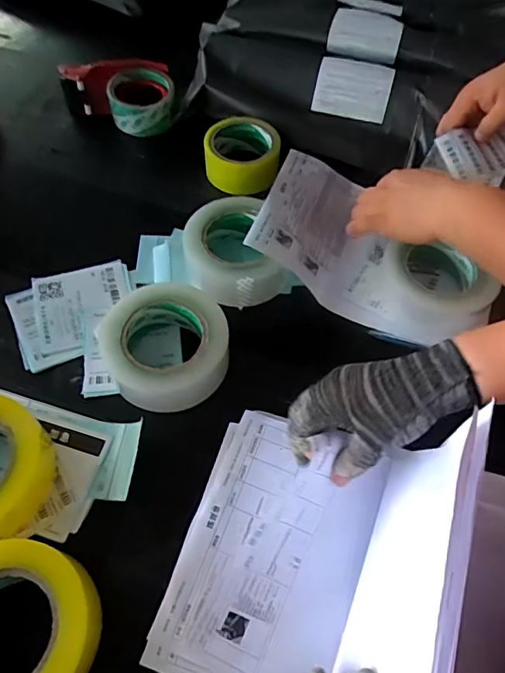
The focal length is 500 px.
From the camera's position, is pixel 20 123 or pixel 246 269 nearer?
pixel 246 269

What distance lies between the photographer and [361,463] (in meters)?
0.397

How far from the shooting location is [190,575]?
16.40 inches

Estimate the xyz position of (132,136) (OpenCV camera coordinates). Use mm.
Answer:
(-173, -289, 720)

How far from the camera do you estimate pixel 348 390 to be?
1.254 feet

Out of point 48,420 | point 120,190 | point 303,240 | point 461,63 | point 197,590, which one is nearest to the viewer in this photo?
point 197,590

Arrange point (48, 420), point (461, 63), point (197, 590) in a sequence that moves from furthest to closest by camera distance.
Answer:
point (461, 63) > point (48, 420) > point (197, 590)

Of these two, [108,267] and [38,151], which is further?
[38,151]

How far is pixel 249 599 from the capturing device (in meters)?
0.404

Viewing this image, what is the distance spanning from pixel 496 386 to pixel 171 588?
11.95 inches

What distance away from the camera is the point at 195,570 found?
41.8cm

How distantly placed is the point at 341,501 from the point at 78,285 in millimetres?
366

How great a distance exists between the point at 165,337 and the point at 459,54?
23.66 inches

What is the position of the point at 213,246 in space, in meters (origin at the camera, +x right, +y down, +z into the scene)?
(-0.048, -0.111, 0.615)

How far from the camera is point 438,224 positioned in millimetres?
486

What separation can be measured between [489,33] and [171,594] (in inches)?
35.03

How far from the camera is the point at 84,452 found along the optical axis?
0.474 meters

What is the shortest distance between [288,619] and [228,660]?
0.056 meters

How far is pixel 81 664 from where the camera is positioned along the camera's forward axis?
1.207 ft

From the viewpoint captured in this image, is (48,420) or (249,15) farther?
(249,15)

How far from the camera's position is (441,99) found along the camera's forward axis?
0.682m

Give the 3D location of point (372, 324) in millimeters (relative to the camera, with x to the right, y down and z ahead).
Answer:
(133, -13, 553)

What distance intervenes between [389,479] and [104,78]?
0.674 m
